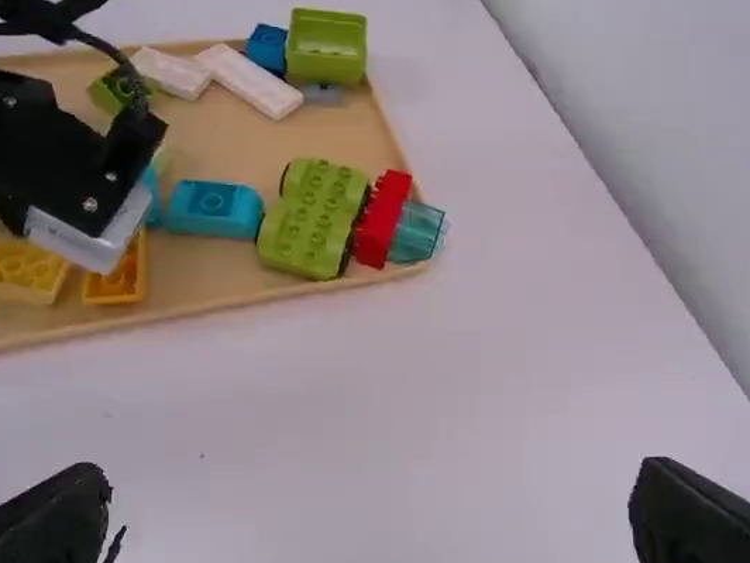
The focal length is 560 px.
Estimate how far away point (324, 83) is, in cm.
46.9
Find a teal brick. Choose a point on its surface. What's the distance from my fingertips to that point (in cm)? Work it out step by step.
Where the fingertips would meet: at (373, 491), depth ≈ 9.5 cm
Teal brick: at (213, 209), depth ≈ 36.7 cm
Ahead = object depth − fingertip depth = 36.7 − 9.5 = 27.2 cm
Right of the fingertips ≈ -10.4 cm
Down from the fingertips ≈ -8.8 cm
Distance = √(ahead² + right² + down²) = √(27.2² + (-10.4)² + (-8.8)²) = 30.4 cm
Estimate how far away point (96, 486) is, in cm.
9.4
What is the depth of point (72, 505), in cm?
8.5
